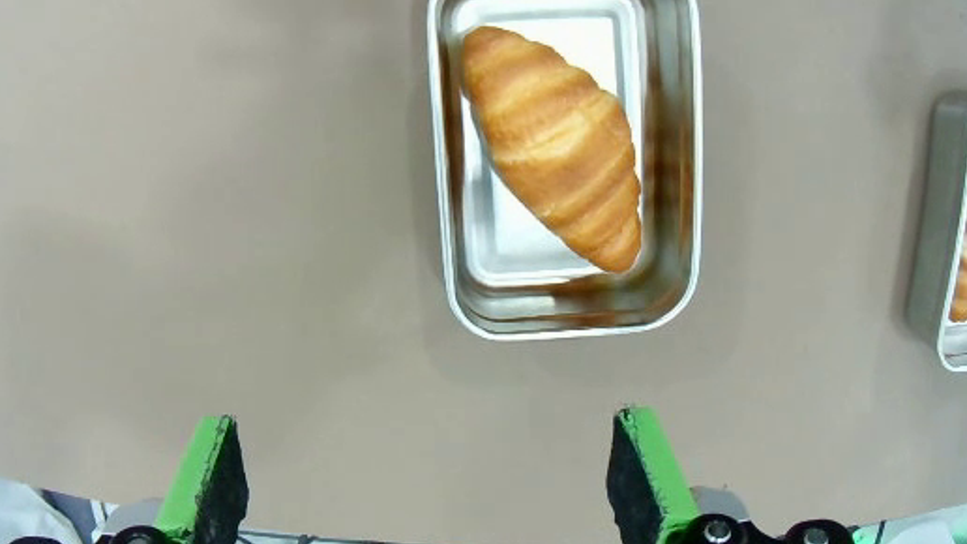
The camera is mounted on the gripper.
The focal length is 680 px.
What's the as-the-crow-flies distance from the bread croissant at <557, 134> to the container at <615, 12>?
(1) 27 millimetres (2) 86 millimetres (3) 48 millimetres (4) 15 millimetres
(2)

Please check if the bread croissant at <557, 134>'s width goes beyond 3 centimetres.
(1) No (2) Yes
(2)

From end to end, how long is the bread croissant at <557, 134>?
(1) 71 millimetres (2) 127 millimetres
(2)

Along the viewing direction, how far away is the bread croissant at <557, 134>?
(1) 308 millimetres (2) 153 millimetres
(1)

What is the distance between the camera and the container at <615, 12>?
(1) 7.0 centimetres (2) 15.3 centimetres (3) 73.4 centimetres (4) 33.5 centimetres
(4)

